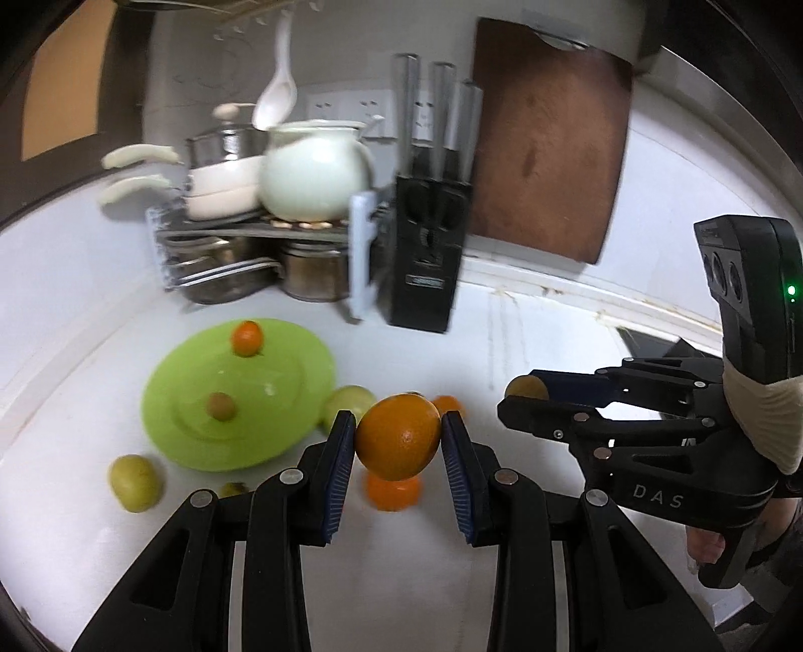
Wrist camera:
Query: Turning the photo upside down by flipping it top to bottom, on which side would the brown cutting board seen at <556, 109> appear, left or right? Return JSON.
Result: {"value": "right"}
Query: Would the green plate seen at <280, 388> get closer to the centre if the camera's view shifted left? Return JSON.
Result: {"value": "yes"}
